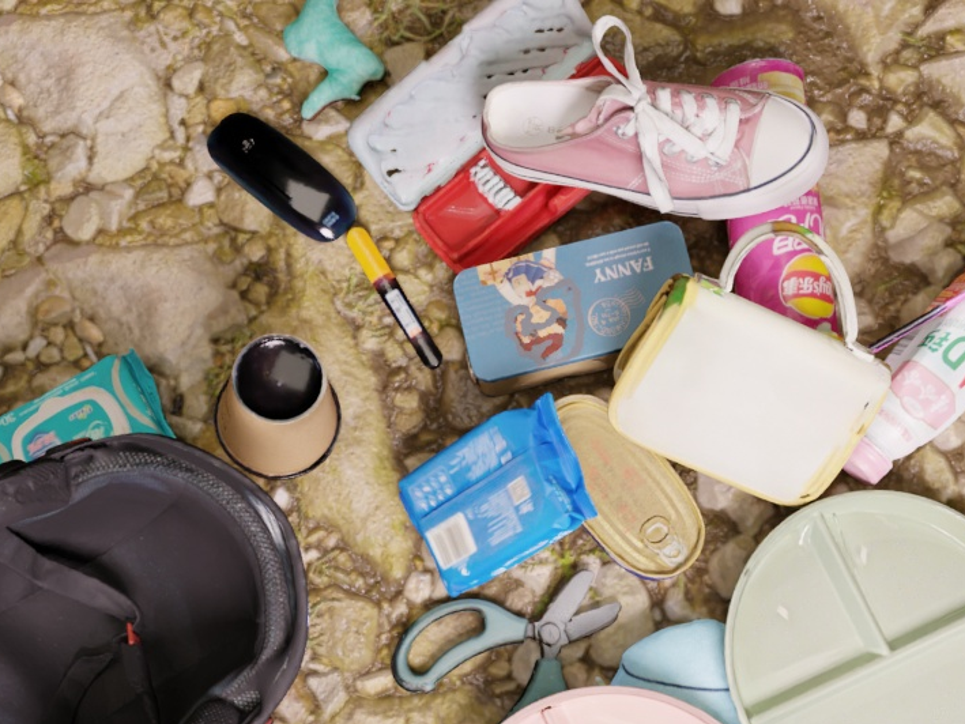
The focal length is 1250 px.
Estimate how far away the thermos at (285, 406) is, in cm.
87.0
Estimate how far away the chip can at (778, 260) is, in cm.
89.7
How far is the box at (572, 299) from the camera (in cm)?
90.1
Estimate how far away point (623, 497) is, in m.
0.86
